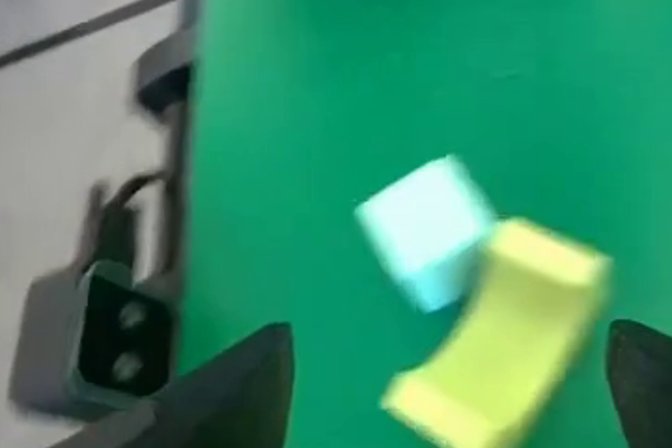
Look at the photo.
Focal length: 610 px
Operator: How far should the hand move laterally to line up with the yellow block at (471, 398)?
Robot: Right by 11 mm
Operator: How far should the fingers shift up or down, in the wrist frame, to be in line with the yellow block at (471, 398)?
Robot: Down by 38 mm
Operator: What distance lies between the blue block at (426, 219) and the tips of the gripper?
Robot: ~69 mm
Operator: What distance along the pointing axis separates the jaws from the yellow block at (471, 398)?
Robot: ~37 mm
